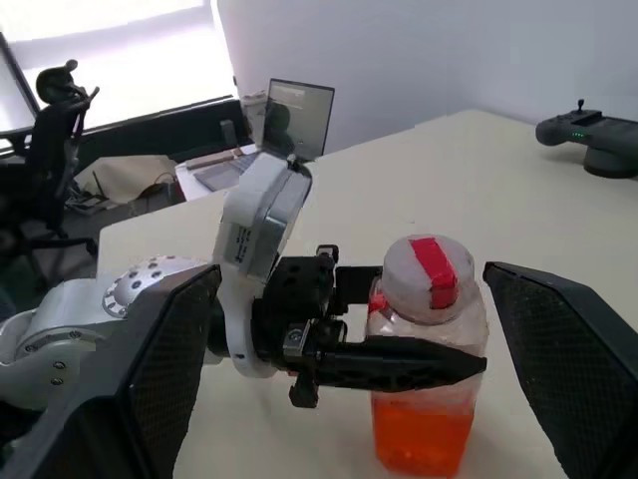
Question: Judging by the image, how wide do you think the cap near 429,268 is in mm? A rough figure will do.
Answer: 35

Question: Please tell me the depth of the bottle near 426,294 as seen from the camera. (in mm) A rough figure will do.
Answer: 153

